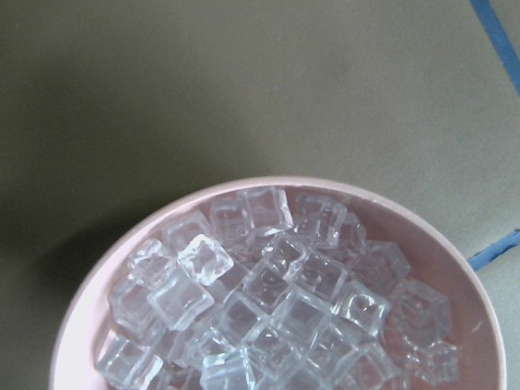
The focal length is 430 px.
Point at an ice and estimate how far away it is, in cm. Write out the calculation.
Pixel: (265, 203)
Edges: (249, 215), (287, 202)
Size in the image = sqrt((287 - 249)^2 + (215 - 202)^2) = 40 px
True size: about 2.1 cm
Depth = focal length * true size / size in the image = 430 * 2.1 / 40 = 22.6 cm
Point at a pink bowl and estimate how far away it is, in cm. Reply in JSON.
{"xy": [437, 263], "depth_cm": 20.0}
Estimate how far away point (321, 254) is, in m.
0.224
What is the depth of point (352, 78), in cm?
26.5
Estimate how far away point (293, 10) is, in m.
0.259
